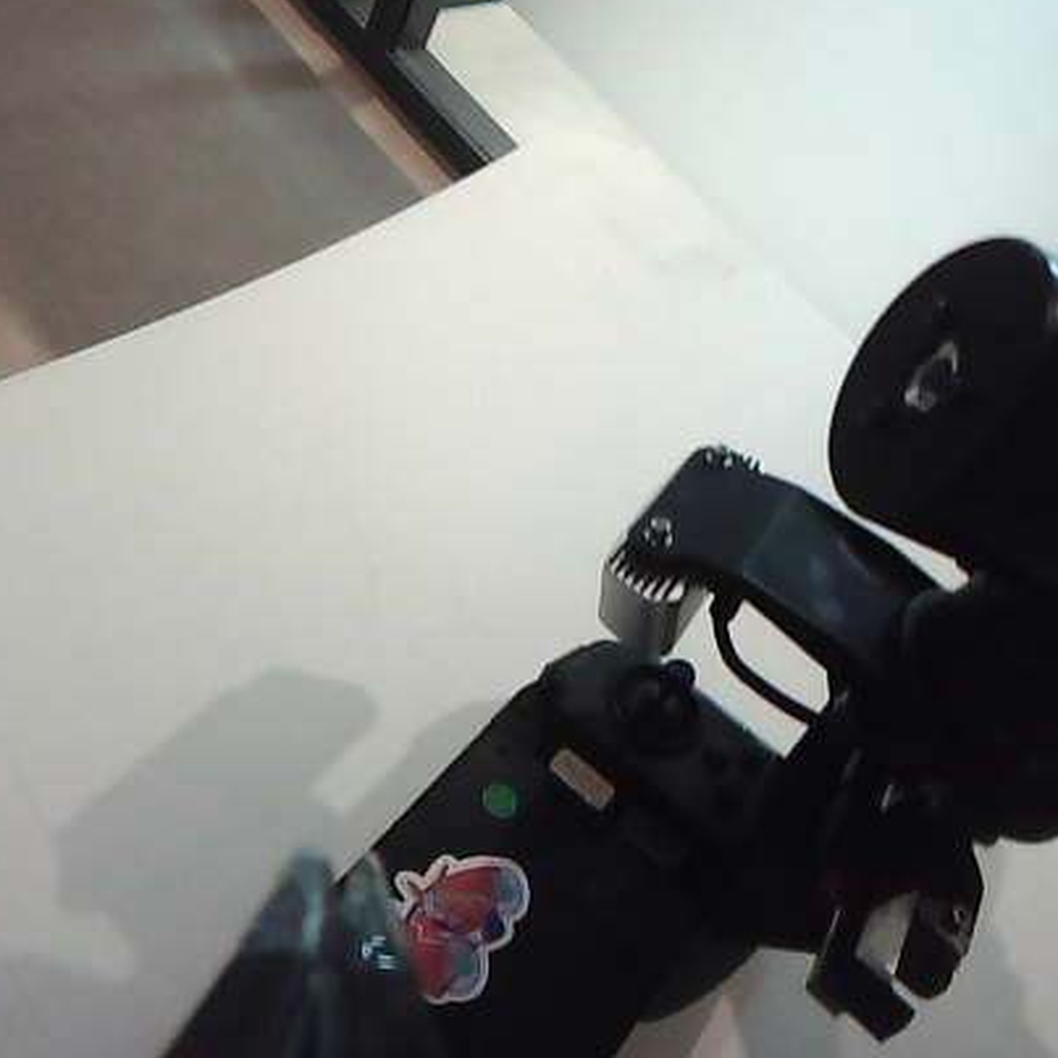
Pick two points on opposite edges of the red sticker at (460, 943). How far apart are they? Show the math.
True size ≈ 3.6 cm
Edges: (460, 859), (460, 1001)
Size in pixels = 1001 − 859 = 142 px
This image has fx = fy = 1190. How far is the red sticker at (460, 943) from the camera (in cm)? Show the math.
Distance = focal length × true size / size in pixels = 1190 × 3.6 / 142 = 30.2 cm
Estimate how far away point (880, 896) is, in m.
0.290
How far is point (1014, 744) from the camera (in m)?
0.272
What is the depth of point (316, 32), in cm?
190.1
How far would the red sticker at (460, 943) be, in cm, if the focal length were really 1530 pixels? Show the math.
Distance = focal length × true size / size in pixels = 1530 × 3.6 / 142 = 38.8 cm
